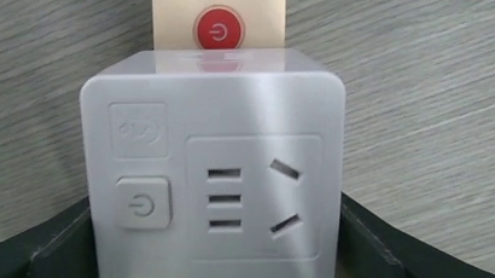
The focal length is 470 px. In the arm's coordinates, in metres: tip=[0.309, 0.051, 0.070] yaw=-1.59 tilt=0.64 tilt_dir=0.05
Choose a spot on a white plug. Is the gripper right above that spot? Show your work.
White plug: pixel (213, 183)
Spot straight below the gripper: (219, 201)
Error right in the image ~ 0.001 m
Error up in the image ~ 0.018 m
Image right, in the arm's axes = (cos(yaw), sin(yaw)) = (cos(-1.59), sin(-1.59)) = (-0.019, -1.000)
Image up, in the arm's axes = (-sin(yaw), cos(yaw)) = (1.000, -0.019)
Move = error right * image right + error up * image up = 0.001 * (-0.019, -1.000) + 0.018 * (1.000, -0.019) = (0.018, -0.001) m
Target = tip + move = (0.309, 0.051) + (0.018, -0.001) = (0.327, 0.050) m
Length of the move = sqrt(0.018**2 + (-0.001)**2) = 0.018 m
Lined up (within 0.02 m)? 0.018 < 0.02, so yes
